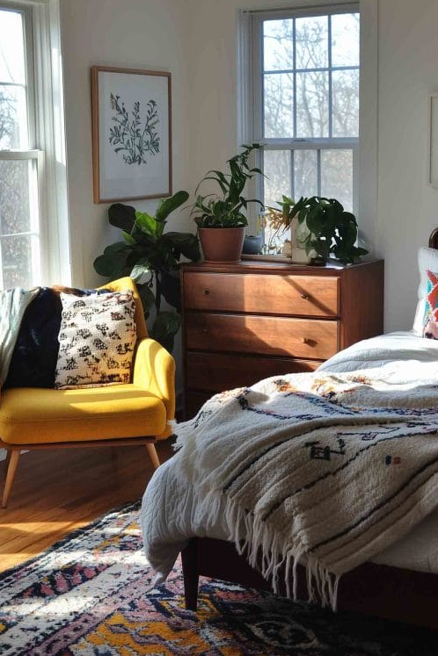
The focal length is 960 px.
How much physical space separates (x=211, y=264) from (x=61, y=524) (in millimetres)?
1742

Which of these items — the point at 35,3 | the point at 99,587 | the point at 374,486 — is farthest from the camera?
the point at 35,3

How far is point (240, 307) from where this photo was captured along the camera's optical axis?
16.0ft

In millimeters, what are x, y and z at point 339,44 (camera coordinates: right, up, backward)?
(637, 1507, -5086)

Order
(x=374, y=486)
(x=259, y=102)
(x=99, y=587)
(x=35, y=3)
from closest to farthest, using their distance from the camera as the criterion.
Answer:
(x=374, y=486) → (x=99, y=587) → (x=35, y=3) → (x=259, y=102)

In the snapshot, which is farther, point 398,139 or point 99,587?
point 398,139

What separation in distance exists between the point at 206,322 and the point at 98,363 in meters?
0.88

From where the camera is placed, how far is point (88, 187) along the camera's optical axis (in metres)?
4.86

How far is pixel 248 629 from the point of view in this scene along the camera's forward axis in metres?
2.91

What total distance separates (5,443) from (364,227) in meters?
2.26

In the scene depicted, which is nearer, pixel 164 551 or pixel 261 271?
pixel 164 551

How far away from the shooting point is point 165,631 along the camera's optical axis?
9.51 ft

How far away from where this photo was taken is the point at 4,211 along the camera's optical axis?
4562mm

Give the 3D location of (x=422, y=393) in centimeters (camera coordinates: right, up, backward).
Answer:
(66, -21, -314)

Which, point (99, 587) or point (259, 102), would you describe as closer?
point (99, 587)

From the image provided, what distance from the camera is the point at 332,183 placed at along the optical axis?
525 cm

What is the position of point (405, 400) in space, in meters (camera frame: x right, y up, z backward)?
(0.60, -0.23, -3.09)

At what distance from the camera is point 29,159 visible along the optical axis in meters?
4.66

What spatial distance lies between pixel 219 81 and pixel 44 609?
3303mm

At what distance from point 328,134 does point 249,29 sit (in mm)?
755

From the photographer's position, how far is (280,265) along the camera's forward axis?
4872 mm

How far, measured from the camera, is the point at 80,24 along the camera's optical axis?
15.5 feet

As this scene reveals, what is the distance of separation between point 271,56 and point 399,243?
128 cm
